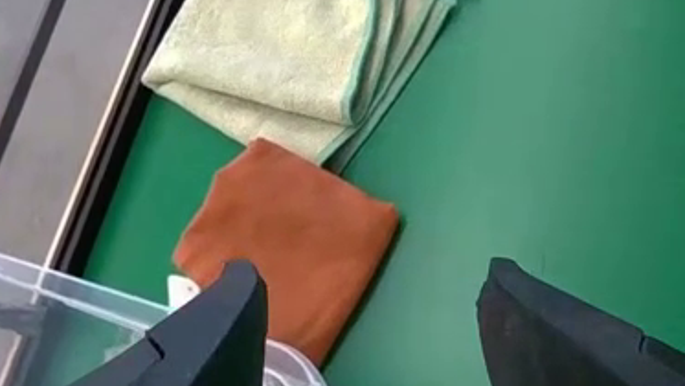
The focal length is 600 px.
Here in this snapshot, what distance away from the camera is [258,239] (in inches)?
15.12

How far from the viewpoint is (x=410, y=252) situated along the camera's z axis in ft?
1.281

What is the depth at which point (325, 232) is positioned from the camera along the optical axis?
0.384 metres

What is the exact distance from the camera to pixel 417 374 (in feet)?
1.198

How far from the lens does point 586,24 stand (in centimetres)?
40.0

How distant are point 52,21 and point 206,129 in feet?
6.197

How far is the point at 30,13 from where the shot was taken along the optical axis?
2116 millimetres

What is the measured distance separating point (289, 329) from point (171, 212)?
0.153 metres

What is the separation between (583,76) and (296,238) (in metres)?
0.212

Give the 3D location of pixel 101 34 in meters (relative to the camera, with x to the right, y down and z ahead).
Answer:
(-0.804, -0.530, 1.941)

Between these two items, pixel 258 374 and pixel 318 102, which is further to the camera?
pixel 318 102

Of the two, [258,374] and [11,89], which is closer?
[258,374]

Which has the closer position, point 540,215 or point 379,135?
point 540,215

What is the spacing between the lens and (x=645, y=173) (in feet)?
1.174

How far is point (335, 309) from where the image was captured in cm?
37.8

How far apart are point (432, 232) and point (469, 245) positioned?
2.5cm

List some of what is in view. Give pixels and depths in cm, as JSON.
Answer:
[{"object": "folded pale green towel", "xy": [281, 24], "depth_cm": 46.2}, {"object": "folded rust-orange towel", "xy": [287, 241], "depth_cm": 38.3}]

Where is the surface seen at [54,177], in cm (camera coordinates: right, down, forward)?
(-88.9, -4.8, 178.8)
